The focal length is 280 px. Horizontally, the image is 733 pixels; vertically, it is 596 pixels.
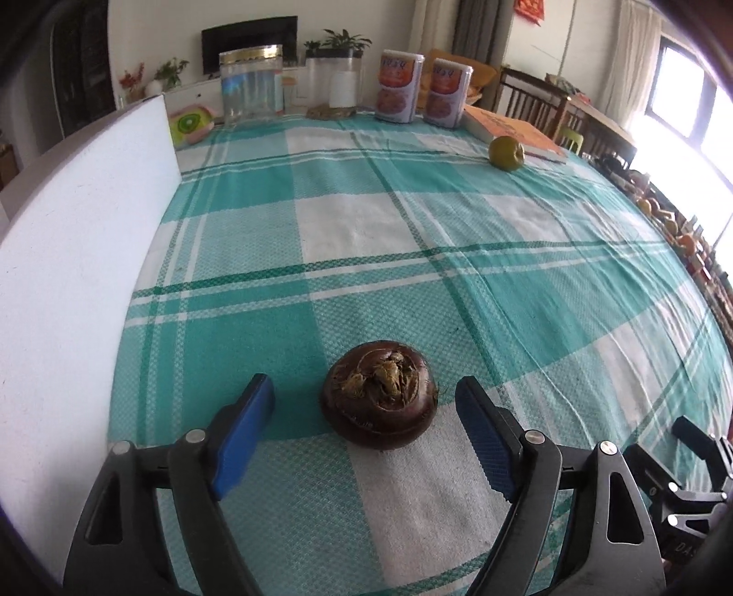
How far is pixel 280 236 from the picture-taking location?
0.181m

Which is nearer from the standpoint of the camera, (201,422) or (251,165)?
(201,422)

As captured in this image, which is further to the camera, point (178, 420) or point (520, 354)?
point (520, 354)

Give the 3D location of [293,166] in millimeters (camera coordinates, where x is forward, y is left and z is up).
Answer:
(247, 68, 134)

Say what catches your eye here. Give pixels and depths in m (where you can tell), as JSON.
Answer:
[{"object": "clear container", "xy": [333, 85]}, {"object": "green checked tablecloth", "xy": [412, 239], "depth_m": 0.190}, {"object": "green-yellow fruit", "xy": [505, 152], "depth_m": 0.281}, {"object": "dark brown round fruit", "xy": [379, 397], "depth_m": 0.095}, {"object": "white foam board", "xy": [69, 257]}, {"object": "orange book", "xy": [513, 131], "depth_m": 0.382}]

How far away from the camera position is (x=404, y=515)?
8.9cm

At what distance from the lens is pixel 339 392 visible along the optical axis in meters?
0.100

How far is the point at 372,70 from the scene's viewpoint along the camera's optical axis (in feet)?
1.099

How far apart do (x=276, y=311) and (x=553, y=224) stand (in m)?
0.273

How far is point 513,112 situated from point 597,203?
200.5 cm

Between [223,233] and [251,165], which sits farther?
[251,165]

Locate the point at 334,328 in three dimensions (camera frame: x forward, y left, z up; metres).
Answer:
(0.141, 0.014, -0.013)

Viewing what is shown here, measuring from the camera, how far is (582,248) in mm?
220

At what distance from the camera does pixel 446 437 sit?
0.365 feet

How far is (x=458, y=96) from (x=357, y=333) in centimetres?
41.8

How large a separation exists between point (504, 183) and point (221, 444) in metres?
0.341

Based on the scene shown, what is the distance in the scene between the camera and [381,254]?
0.178m

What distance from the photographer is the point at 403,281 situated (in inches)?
6.49
